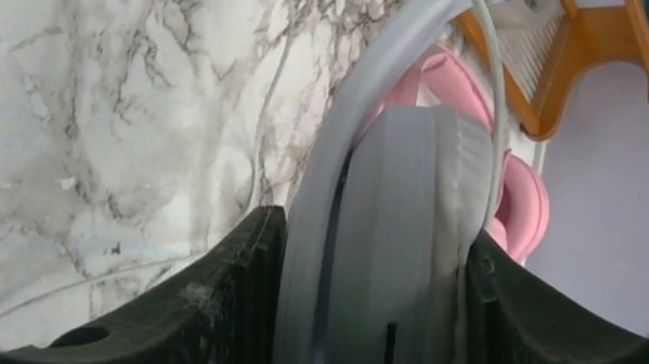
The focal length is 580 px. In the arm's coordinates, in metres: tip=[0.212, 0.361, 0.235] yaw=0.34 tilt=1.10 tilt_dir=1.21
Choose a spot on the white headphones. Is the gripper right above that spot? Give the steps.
White headphones: pixel (391, 202)
Spot straight below the gripper: (33, 159)
Error right in the image ≈ -0.026 m (measured in the arm's xy plane; from this camera angle, the point appears right of the landing spot)
Error up in the image ≈ 0.013 m (measured in the arm's xy plane; from this camera angle, the point appears below the landing spot)
Image right, in the arm's axes = (cos(yaw), sin(yaw)) = (cos(0.34), sin(0.34)) = (0.943, 0.333)
Image up, in the arm's axes = (-sin(yaw), cos(yaw)) = (-0.333, 0.943)
Move = error right × image right + error up × image up = -0.026 × (0.943, 0.333) + 0.013 × (-0.333, 0.943) = (-0.029, 0.004) m
New position = tip + move = (0.212, 0.361) + (-0.029, 0.004) = (0.183, 0.365) m
Distance to move = √((-0.029)² + 0.004²) = 0.029 m
Lined up (within 0.02 m)? 0.029 ≥ 0.02, so no
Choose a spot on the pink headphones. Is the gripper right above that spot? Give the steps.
Pink headphones: pixel (520, 222)
Spot straight below the gripper: (33, 159)
Error right in the image ≈ 0.333 m
Error up in the image ≈ -0.086 m
Image right, in the arm's axes = (cos(yaw), sin(yaw)) = (cos(0.34), sin(0.34)) = (0.943, 0.333)
Image up, in the arm's axes = (-sin(yaw), cos(yaw)) = (-0.333, 0.943)
Move = error right × image right + error up × image up = 0.333 × (0.943, 0.333) + (-0.086) × (-0.333, 0.943) = (0.343, 0.030) m
New position = tip + move = (0.212, 0.361) + (0.343, 0.030) = (0.555, 0.391) m
Distance to move = √(0.343² + 0.030²) = 0.344 m
Lined up (within 0.02 m)? 0.344 ≥ 0.02, so no
